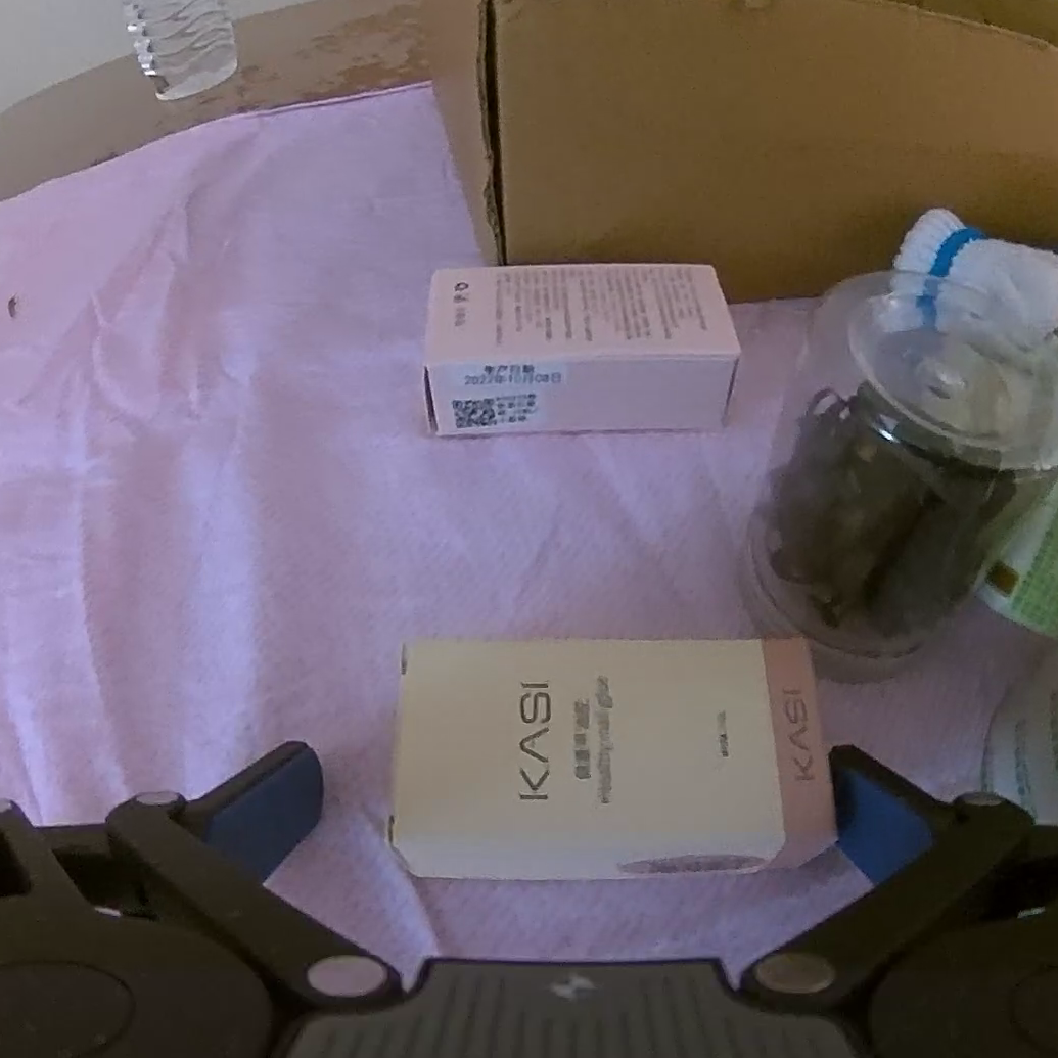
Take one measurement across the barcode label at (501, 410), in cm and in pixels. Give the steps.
Actual size ≈ 2.1 cm
Opposite edges: (454, 415), (536, 408)
Size in the image = sqrt((536 - 454)^2 + (415 - 408)^2) = 82 px
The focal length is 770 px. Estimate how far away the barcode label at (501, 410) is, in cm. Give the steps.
Depth = focal length * actual size / size in the image = 770 * 2.1 / 82 = 19.7 cm
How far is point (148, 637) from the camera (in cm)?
15.9
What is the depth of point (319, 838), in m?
0.137
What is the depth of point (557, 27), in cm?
13.9
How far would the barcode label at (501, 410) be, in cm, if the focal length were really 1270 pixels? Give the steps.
Depth = focal length * actual size / size in the image = 1270 * 2.1 / 82 = 32.5 cm
